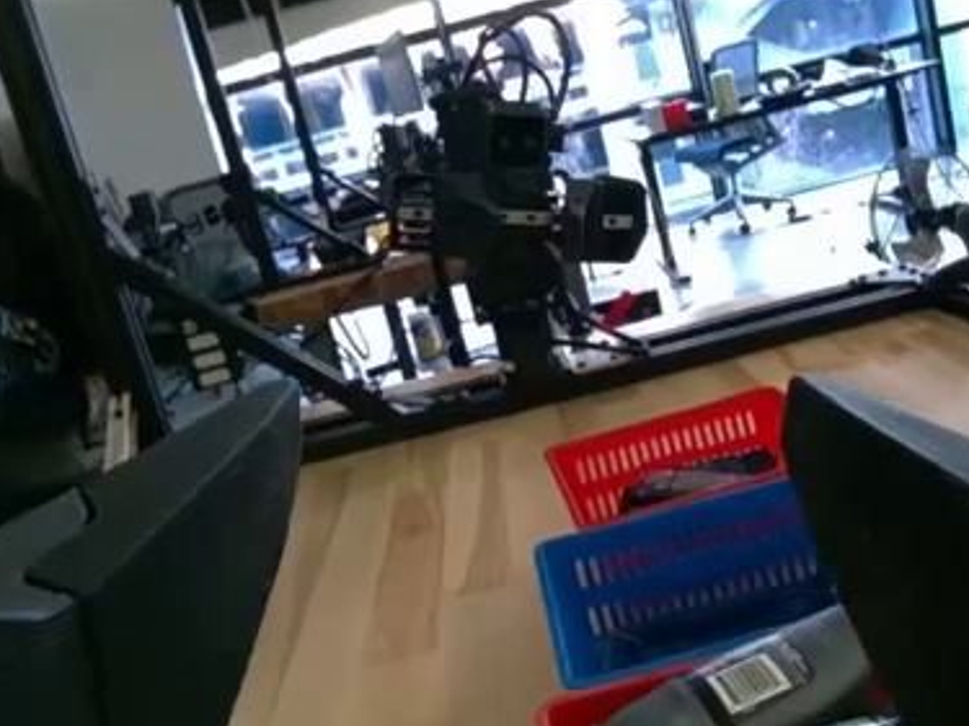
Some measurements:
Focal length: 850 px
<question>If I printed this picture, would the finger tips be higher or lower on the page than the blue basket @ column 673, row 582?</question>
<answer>higher</answer>
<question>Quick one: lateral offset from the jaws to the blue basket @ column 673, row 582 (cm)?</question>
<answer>8.3 cm to the right</answer>
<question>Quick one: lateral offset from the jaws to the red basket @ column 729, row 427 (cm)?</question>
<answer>14.3 cm to the right</answer>
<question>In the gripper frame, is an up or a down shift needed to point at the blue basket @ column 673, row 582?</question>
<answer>down</answer>
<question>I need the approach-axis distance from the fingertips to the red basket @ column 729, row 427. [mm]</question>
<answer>365 mm</answer>
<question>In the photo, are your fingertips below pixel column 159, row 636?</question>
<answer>no</answer>
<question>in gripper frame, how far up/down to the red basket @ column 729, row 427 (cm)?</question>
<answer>21.3 cm down</answer>
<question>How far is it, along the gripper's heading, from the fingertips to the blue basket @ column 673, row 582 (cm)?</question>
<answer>24.0 cm</answer>
